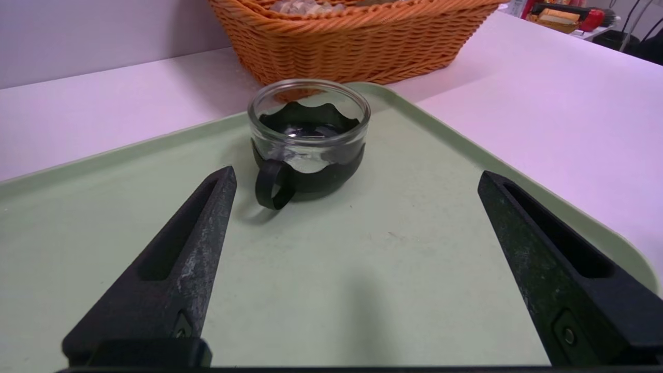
gripper aperture needed for the cup? [m] Number only. Answer: 0.071
please estimate depth for the cup
[m] Number only. Answer: 0.189
